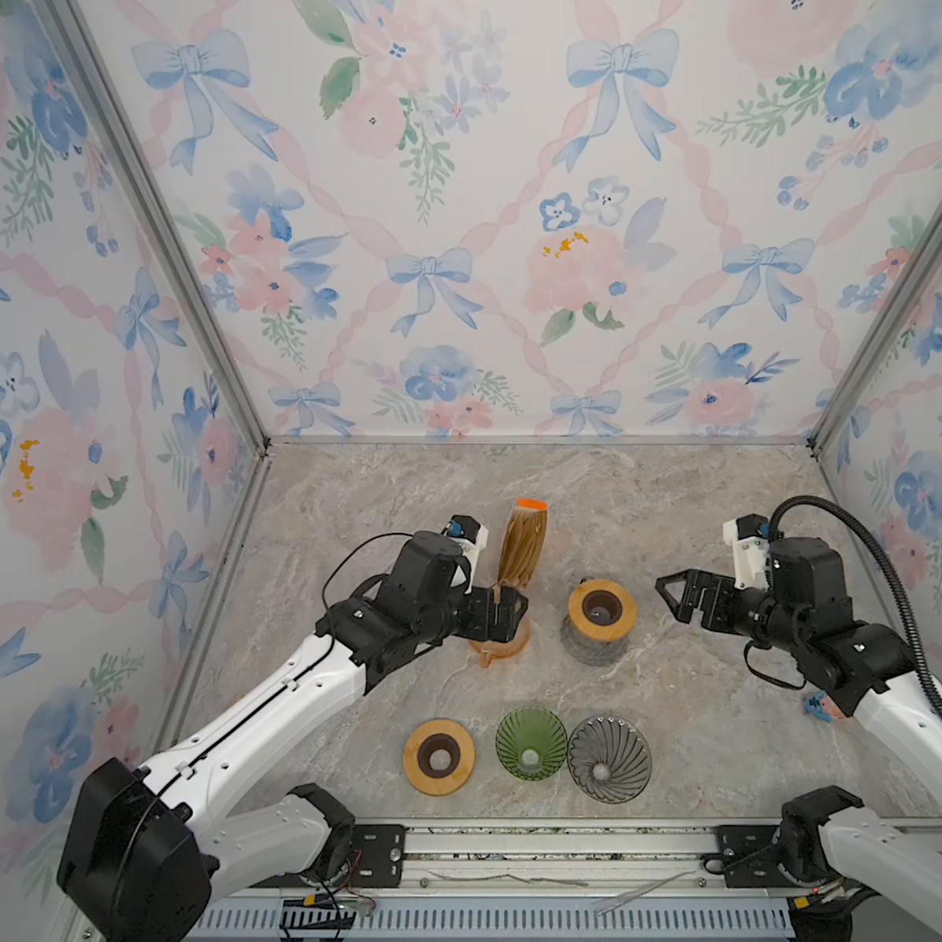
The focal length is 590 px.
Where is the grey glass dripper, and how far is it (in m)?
(609, 760), 0.816 m
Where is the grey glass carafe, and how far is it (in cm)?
(603, 607), 89.6 cm
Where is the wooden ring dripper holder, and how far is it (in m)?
(616, 629), 0.847 m
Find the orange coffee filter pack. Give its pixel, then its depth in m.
(521, 556), 0.982 m
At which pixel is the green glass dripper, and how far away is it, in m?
(531, 743), 0.833 m
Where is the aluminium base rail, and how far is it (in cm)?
(466, 881), 74.4 cm
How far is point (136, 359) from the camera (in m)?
0.881
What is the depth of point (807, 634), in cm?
59.1
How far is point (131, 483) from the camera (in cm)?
85.3
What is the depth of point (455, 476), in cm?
119.2
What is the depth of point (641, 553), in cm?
107.5
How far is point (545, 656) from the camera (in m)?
0.937
